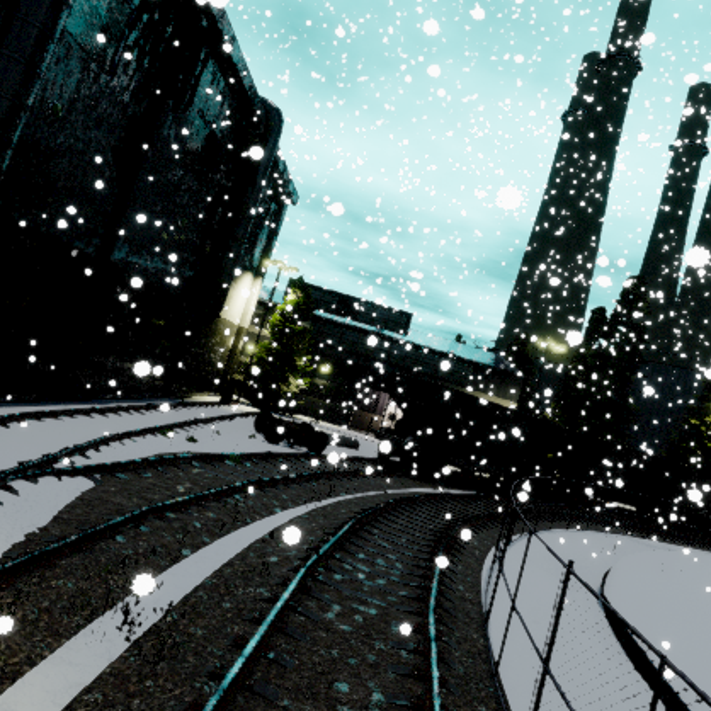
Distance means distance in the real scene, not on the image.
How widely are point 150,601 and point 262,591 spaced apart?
156 centimetres

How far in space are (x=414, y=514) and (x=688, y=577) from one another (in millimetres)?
10794

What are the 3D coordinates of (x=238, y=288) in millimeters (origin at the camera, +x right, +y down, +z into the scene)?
(-7698, -4596, 36880)

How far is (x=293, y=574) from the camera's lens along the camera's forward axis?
30.1 ft

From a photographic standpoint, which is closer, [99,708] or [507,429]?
[99,708]

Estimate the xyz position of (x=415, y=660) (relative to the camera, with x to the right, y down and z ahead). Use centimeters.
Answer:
(82, 398, 733)

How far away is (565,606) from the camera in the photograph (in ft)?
40.0

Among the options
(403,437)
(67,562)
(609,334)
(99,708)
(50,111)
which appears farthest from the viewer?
(609,334)

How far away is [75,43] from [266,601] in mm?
15605

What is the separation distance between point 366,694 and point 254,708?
139 centimetres

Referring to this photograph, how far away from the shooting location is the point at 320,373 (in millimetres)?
42625

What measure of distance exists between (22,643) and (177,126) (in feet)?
68.3

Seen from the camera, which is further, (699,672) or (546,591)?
(546,591)

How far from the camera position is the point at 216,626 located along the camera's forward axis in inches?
270

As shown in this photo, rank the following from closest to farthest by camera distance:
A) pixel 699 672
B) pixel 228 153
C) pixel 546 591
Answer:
pixel 699 672, pixel 546 591, pixel 228 153

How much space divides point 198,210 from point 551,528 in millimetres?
21619

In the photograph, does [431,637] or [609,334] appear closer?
[431,637]

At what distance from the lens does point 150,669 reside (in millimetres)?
5754

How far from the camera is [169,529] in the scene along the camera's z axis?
9664mm

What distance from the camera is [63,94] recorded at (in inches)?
606

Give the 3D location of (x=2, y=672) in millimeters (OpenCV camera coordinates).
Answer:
(-3102, 2791, 5189)

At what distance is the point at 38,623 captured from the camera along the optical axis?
6011 mm

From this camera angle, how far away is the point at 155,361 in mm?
27339
